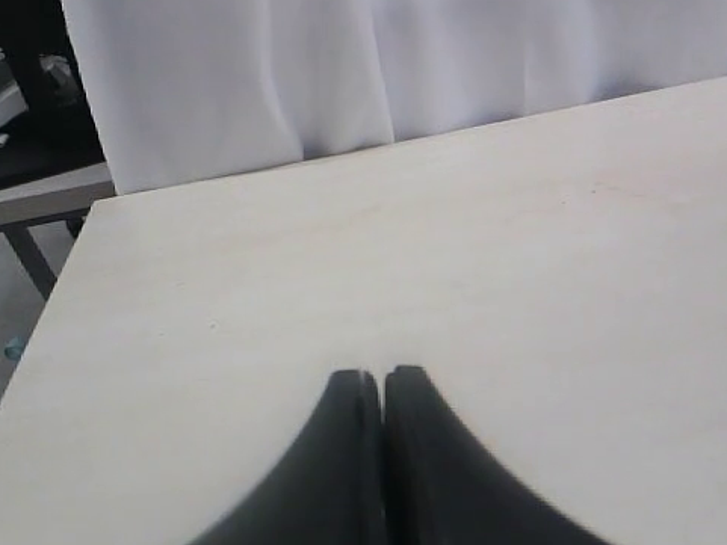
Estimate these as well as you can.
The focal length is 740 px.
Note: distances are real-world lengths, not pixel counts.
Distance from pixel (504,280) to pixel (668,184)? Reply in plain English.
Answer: roughly 162 mm
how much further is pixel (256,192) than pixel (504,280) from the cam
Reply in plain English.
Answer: It's 178 mm farther away.
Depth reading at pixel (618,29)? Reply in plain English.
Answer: It's roughly 673 mm from the lens.
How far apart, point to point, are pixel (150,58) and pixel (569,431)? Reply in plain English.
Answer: My estimate is 466 mm.
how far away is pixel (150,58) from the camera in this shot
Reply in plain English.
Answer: It's 630 mm away.
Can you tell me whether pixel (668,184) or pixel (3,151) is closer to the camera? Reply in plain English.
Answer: Pixel (668,184) is closer to the camera.
